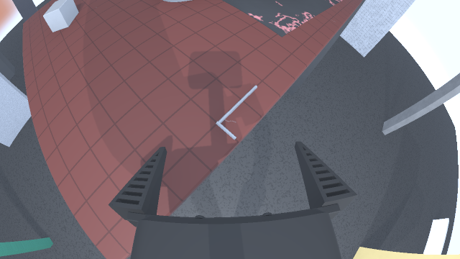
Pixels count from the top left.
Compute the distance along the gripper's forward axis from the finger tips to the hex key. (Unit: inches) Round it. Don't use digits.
two inches

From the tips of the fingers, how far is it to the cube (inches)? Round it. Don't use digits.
fifteen inches

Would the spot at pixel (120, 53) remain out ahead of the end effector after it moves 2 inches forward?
yep

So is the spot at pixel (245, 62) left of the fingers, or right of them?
right

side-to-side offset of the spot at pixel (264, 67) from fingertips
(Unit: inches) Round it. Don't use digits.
right by two inches

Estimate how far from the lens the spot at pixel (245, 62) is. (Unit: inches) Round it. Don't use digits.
nine inches

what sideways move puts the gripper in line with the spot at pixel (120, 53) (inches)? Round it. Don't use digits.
left by six inches

